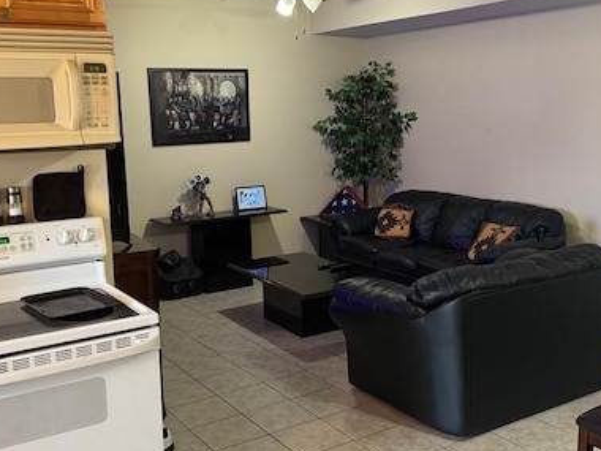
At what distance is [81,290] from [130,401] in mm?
547

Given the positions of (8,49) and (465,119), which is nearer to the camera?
(8,49)

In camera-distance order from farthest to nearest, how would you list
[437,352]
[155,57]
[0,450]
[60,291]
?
1. [155,57]
2. [437,352]
3. [60,291]
4. [0,450]

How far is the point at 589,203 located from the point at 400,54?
2.56m

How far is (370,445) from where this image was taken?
336cm

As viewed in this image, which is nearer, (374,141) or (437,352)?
(437,352)

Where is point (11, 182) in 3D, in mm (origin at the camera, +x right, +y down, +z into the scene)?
(-1125, -168, 2711)

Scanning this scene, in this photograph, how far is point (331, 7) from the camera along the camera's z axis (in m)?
6.56

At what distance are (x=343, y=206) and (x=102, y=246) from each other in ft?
15.1

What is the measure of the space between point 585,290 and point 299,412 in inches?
64.5

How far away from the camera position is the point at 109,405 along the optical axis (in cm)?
231

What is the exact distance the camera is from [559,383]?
3611 millimetres

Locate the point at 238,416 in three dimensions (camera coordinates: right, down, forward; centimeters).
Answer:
(-33, 102, 372)

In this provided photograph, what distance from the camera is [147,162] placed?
6119mm

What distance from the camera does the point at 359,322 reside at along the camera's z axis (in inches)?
145

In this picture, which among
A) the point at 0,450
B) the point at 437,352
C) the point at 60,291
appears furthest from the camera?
the point at 437,352

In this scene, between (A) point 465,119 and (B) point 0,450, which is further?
(A) point 465,119

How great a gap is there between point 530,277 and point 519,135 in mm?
2729

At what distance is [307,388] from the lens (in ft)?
13.3

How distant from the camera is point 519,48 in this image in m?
5.64

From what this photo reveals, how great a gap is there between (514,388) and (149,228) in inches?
148

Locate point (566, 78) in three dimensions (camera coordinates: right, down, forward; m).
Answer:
(2.08, -1.15, 5.29)

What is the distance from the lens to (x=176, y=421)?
3.69m
